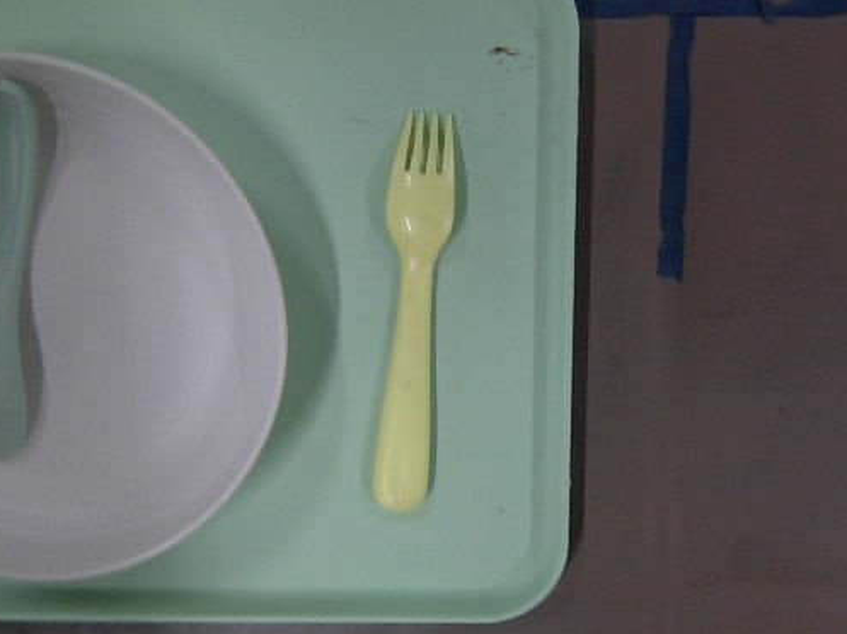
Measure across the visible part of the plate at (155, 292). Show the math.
Physical size ≈ 18.2 cm
Edge pixels: (123, 84), (123, 566)
Size in pixels = 566 - 84 = 482 px
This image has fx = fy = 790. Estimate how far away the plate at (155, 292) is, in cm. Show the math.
Depth = focal length · physical size / size in pixels = 790 · 18.2 / 482 = 29.8 cm
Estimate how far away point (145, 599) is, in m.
0.336
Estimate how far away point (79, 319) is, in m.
0.313
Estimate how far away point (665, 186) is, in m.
0.309
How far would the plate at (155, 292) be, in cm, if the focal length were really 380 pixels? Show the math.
Depth = focal length · physical size / size in pixels = 380 · 18.2 / 482 = 14.3 cm
